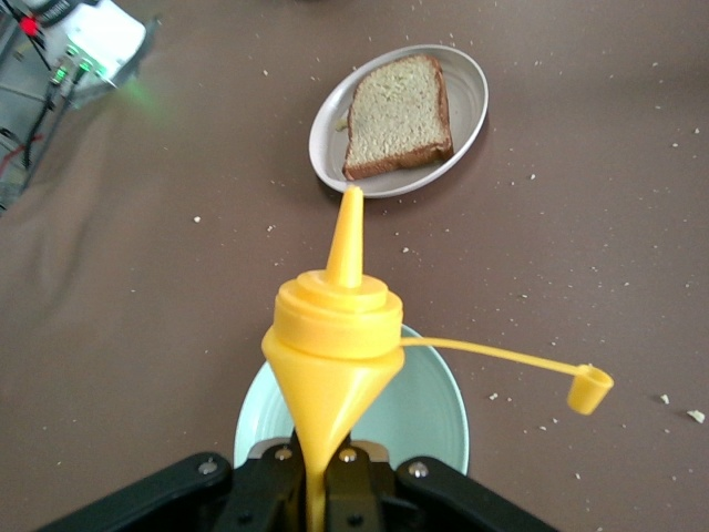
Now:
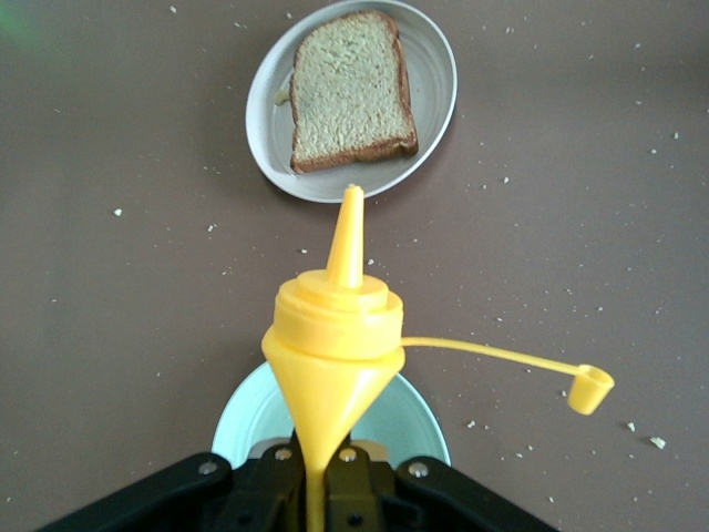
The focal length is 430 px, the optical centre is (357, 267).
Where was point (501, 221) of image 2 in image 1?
[527, 210]
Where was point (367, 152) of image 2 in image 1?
[407, 156]
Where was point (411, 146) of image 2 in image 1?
[446, 150]
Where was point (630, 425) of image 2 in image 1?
[664, 397]
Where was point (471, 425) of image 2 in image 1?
[493, 397]
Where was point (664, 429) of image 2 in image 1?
[702, 402]
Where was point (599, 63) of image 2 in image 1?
[619, 80]
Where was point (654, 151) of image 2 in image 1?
[675, 145]
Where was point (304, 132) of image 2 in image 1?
[356, 145]
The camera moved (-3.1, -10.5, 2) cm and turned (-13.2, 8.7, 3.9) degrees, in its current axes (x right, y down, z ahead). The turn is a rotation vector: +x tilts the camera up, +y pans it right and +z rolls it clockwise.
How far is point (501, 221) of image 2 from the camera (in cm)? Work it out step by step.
Match in image 1: (527, 210)
Lens distortion: small
Without the rotation = (527, 210) rotated by (13.2, -8.7, -3.9) degrees = (455, 100)
Disparity in y = 100 - 221 = -121 px
Pixels from centre = 100 - 267 = -167 px
Depth = (focal length * move down - pixels from centre * move ahead) / disparity = (430 * (-10.5) - (-167) * 2) / (-121) = (-4515 - (-334)) / (-121) = -4181 / (-121) = 34.6 cm
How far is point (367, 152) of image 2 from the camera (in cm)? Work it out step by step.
Match in image 1: (407, 156)
Lens distortion: small
Without the rotation = (407, 156) rotated by (13.2, -8.7, -3.9) degrees = (331, 41)
Disparity in y = 41 - 152 = -111 px
Pixels from centre = 41 - 267 = -226 px
Depth = (focal length * move down - pixels from centre * move ahead) / disparity = (430 * (-10.5) - (-226) * 2) / (-111) = (-4515 - (-452)) / (-111) = -4063 / (-111) = 36.6 cm
